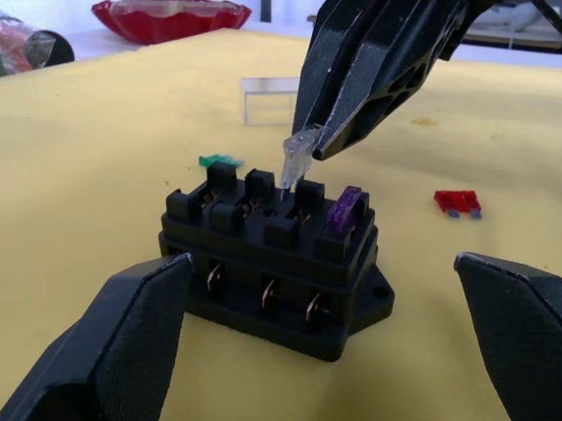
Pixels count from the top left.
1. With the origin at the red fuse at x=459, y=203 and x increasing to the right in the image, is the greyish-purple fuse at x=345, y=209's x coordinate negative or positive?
Negative
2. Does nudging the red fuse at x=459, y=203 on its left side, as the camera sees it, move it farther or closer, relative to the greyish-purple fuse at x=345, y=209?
Farther
